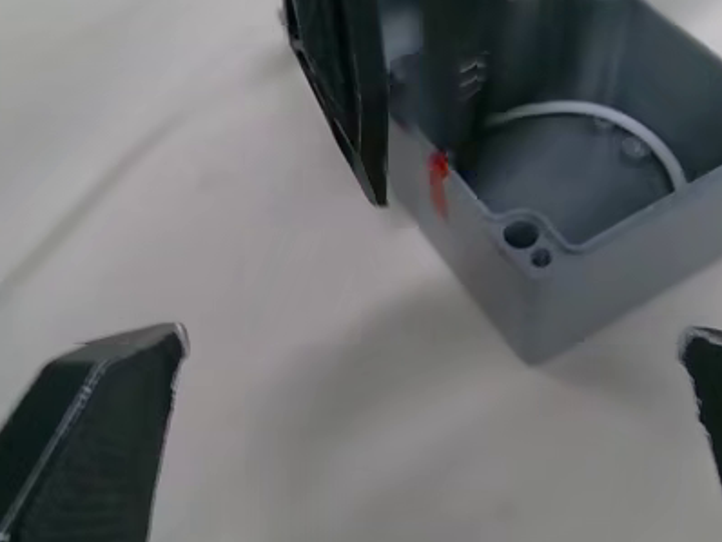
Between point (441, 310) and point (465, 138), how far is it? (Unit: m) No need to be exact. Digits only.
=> 0.05
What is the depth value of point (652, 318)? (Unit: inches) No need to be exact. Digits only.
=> 7
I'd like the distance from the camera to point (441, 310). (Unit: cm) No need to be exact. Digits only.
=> 19
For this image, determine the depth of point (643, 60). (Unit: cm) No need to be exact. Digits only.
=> 19
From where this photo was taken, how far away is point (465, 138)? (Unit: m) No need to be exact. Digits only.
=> 0.18
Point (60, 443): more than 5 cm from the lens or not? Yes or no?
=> yes
